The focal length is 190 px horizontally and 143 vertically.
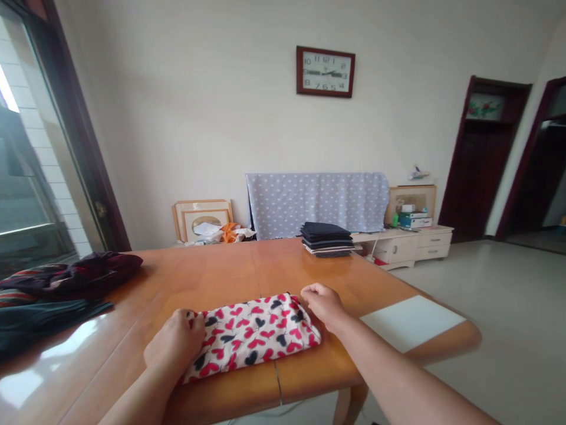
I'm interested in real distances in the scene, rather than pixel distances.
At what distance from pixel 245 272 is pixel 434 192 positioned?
272.0cm

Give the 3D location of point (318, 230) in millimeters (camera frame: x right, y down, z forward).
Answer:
(141, 98, 750)

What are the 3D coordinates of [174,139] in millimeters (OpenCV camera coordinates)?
(-935, -822, 1636)

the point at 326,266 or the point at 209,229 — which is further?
the point at 209,229

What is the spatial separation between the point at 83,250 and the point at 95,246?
0.137 metres

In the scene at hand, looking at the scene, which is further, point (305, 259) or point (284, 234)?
point (284, 234)

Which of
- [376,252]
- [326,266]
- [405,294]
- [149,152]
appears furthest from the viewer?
[376,252]

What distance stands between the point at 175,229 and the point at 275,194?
3.379 feet

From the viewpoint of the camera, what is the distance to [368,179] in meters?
1.765

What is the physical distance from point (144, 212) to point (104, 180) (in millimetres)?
493

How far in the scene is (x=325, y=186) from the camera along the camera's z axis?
1.662m

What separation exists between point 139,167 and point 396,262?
272.3 cm

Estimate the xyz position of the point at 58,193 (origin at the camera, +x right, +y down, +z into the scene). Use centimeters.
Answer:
(-156.3, -17.5, 129.9)

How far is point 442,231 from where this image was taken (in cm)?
202.5

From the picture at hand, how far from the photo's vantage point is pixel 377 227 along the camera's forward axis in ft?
6.336

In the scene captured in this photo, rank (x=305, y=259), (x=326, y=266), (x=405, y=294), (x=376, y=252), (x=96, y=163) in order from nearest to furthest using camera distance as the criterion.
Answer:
1. (x=405, y=294)
2. (x=326, y=266)
3. (x=305, y=259)
4. (x=96, y=163)
5. (x=376, y=252)

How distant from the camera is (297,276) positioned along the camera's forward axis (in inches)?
24.92

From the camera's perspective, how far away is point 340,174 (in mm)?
1663

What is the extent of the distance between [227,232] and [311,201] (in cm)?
79.9

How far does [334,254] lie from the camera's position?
0.800 meters

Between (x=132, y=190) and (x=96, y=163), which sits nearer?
(x=96, y=163)

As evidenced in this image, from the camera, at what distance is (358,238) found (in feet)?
5.985

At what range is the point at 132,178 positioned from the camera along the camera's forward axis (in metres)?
1.645
